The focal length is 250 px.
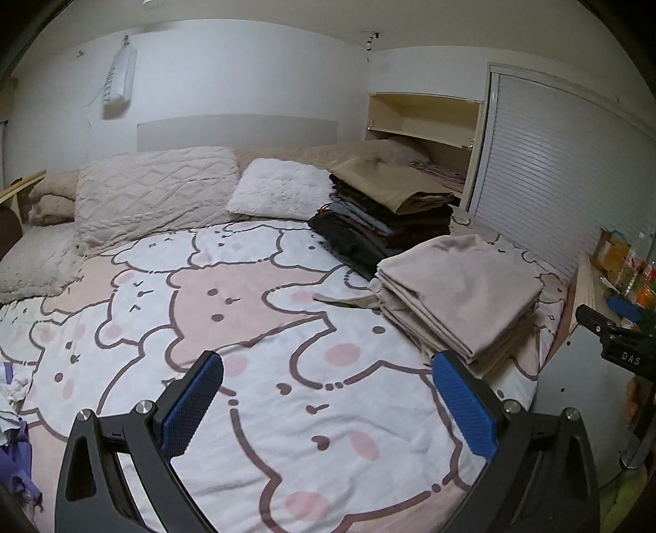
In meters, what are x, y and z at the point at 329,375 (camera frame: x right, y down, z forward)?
(0.007, 0.142, 0.363)

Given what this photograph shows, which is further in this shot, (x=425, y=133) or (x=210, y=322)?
(x=425, y=133)

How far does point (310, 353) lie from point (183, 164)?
0.860 meters

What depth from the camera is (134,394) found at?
27.4 cm

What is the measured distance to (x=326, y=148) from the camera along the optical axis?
1.256 metres

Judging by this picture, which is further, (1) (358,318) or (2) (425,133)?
(2) (425,133)

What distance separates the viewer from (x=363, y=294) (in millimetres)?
550

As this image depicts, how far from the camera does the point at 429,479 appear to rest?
0.219 meters

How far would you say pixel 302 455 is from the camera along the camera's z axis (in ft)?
0.825

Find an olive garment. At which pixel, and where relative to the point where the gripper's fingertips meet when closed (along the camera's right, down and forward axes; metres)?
(390,205), offset (0.130, -0.187, 0.347)

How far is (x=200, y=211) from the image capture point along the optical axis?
78.0cm

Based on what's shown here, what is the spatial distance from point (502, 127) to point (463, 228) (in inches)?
22.35

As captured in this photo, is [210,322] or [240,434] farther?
[210,322]

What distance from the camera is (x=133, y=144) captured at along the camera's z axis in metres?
0.801

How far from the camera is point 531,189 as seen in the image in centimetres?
79.2

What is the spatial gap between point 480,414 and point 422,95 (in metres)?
1.562

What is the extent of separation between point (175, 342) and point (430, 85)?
62.29 inches

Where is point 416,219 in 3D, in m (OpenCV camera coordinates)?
(0.208, -0.142, 0.537)

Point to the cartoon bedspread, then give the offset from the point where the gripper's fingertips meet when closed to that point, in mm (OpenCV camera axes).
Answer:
(246, 328), offset (-141, 50, 301)
